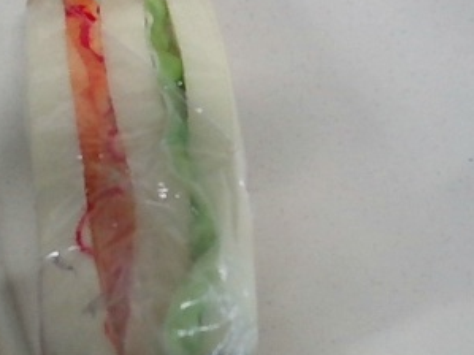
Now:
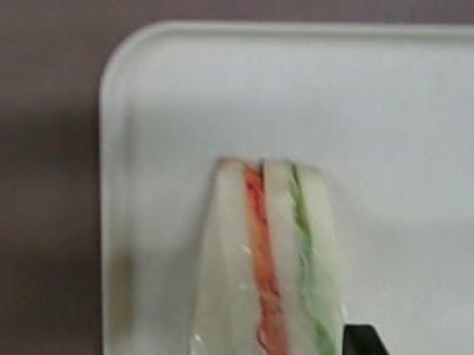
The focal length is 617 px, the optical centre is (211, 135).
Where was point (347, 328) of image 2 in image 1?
on the gripper
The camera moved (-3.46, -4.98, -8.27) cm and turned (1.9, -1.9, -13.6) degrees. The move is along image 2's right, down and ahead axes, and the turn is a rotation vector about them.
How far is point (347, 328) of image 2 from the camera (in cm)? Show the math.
Same point in image 1: it moves with the camera, so can't triangulate
Depth by eye ≈ 14.1 cm
